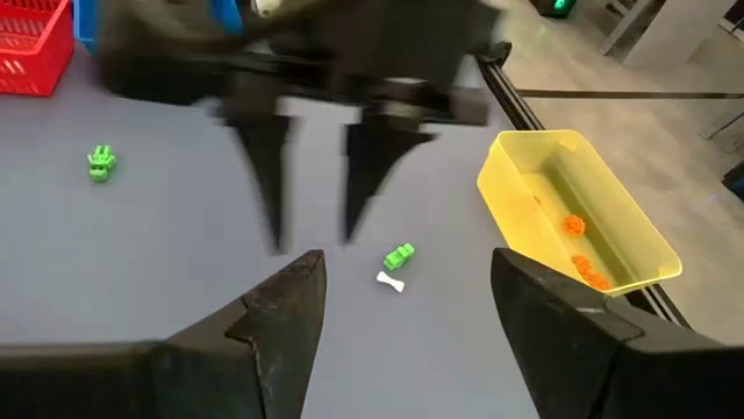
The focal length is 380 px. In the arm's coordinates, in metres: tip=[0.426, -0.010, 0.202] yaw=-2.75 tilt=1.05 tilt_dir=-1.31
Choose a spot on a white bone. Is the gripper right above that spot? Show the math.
White bone: pixel (390, 281)
Where the gripper would land: (319, 412)
Error right in the picture ~ 0.052 m
Error up in the picture ~ 0.106 m
Picture right, in the arm's axes = (cos(yaw), sin(yaw)) = (cos(-2.75), sin(-2.75)) = (-0.924, -0.382)
Picture up, in the arm's axes = (-sin(yaw), cos(yaw)) = (0.382, -0.924)
Move = error right * picture right + error up * picture up = 0.052 * (-0.924, -0.382) + 0.106 * (0.382, -0.924) = (-0.008, -0.118) m
Target = tip + move = (0.426, -0.010) + (-0.008, -0.118) = (0.418, -0.128) m
Distance to move = sqrt((-0.008)**2 + (-0.118)**2) = 0.118 m
Lined up (within 0.02 m)? 0.118 >= 0.02, so no
